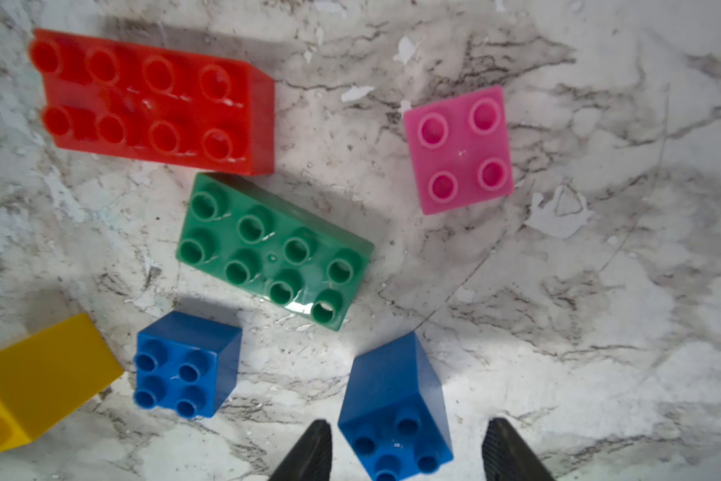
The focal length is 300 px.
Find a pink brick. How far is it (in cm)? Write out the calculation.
Position in the image: (454, 129)
Edge pixels: (412, 160), (508, 141)
Size in pixels = sqrt((508 - 412)^2 + (160 - 141)^2) = 98 px
Real size: about 3.2 cm
Distance from the camera = focal length * real size / size in pixels = 300 * 3.2 / 98 = 9.8 cm
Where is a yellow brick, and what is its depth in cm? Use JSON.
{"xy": [47, 363], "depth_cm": 11.9}
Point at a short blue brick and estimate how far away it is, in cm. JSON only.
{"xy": [394, 429], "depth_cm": 10.0}
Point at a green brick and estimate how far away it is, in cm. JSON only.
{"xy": [257, 242], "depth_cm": 10.5}
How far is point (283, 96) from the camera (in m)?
0.11
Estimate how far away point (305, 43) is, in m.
0.11
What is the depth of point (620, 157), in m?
0.12
